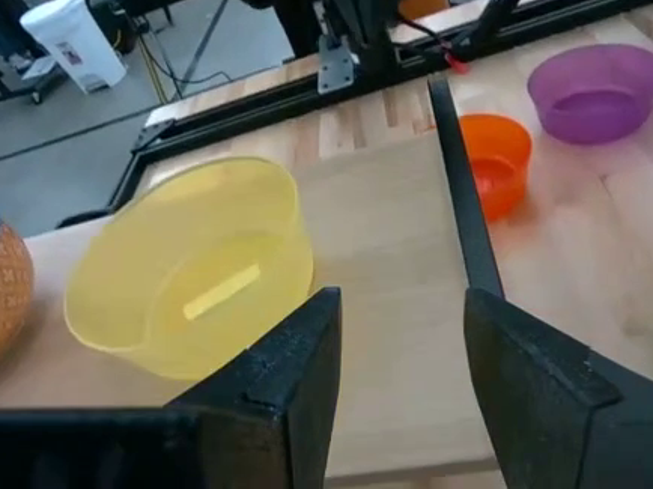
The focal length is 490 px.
Is the white bin at <59, 23> small enough across to fit a 3 feet opening? Reply YES or NO.
YES
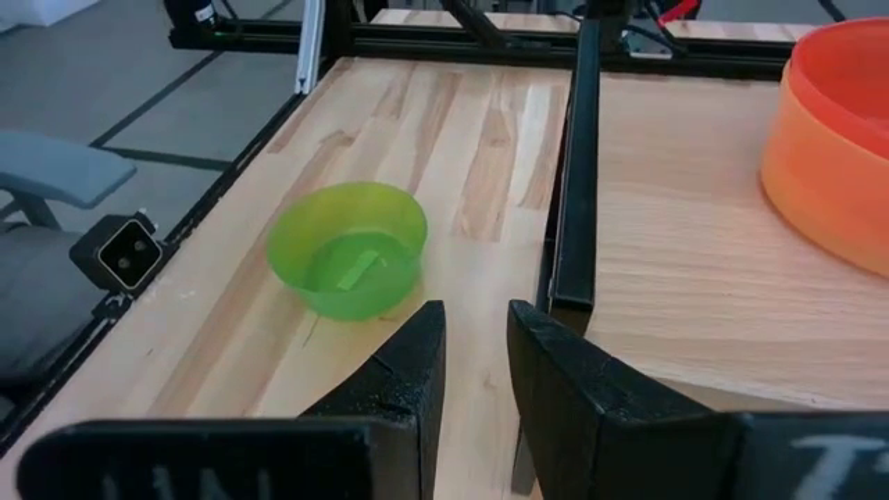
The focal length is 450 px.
Is the green bowl at <347, 238> small enough across to fit a 0.2 feet opening? Reply YES or NO.
NO
